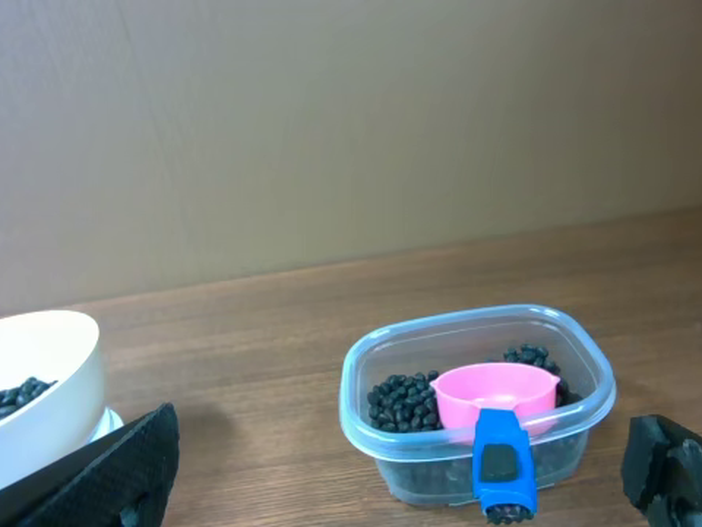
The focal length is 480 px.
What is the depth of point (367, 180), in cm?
59.6
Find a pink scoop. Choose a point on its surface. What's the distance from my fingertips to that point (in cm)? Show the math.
Where the fingertips would meet: pixel (408, 436), depth ≈ 9.5 cm
Pink scoop: pixel (512, 387), depth ≈ 30.9 cm
Forward = object depth - fingertip depth = 30.9 - 9.5 = 21.4 cm
Right of the fingertips ≈ 6.8 cm
Down from the fingertips ≈ 4.6 cm
Distance = √(forward² + right² + down²) = √(21.4² + 6.8² + 4.6²) = 22.9 cm
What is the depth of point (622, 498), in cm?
27.7
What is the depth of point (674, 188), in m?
0.640
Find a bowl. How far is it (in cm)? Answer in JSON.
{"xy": [35, 344], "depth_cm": 36.5}
